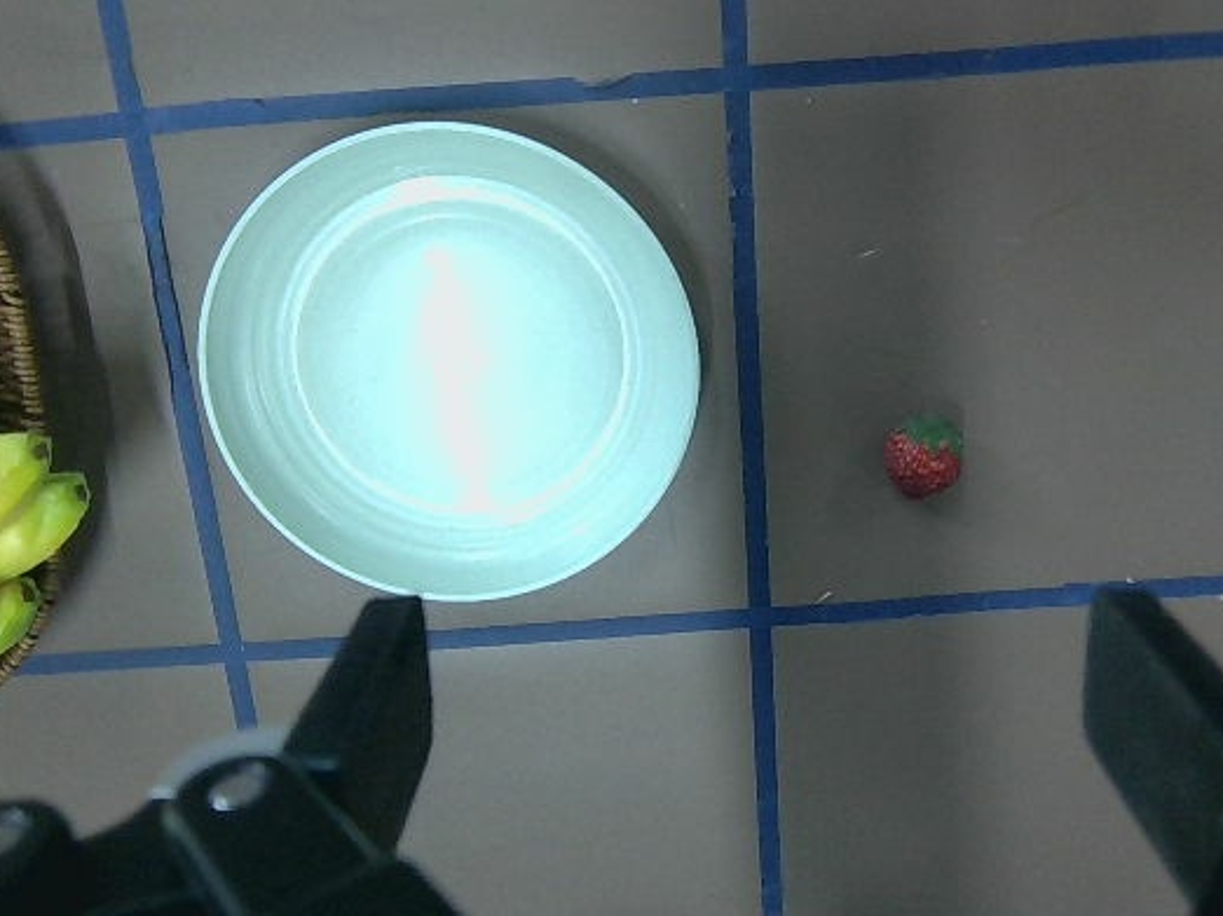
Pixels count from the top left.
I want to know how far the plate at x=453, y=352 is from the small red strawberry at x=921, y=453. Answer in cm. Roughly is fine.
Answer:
20 cm.
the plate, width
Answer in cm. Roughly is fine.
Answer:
20 cm.
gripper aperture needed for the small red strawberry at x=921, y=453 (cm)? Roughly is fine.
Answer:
3 cm.
